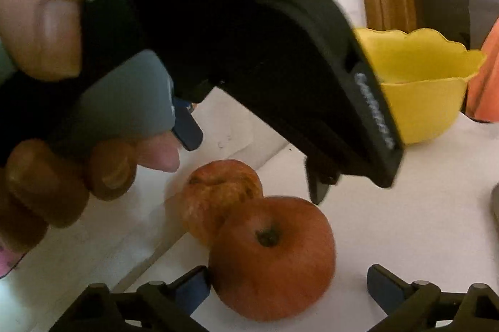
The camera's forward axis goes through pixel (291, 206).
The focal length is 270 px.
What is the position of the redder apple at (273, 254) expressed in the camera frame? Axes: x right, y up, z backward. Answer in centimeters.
[-0.8, -2.3, -12.4]
